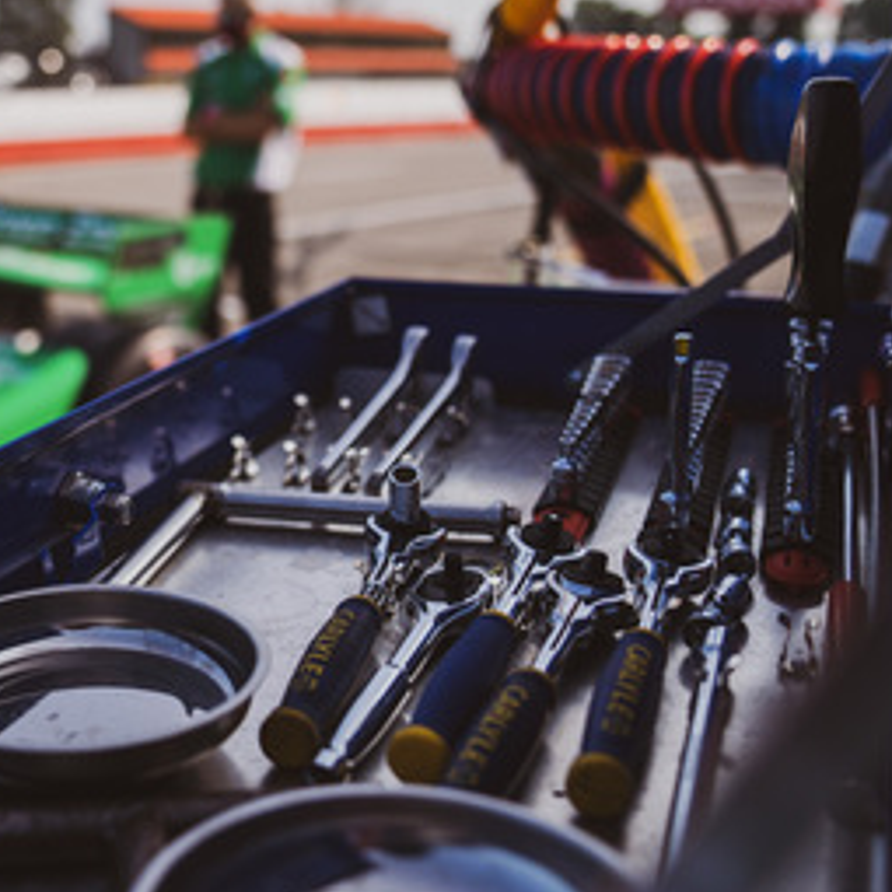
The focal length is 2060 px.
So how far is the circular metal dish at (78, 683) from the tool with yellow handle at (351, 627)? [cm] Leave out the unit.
11.5
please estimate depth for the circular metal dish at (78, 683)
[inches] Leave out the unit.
33.5
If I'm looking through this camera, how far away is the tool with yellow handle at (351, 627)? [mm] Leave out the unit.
843
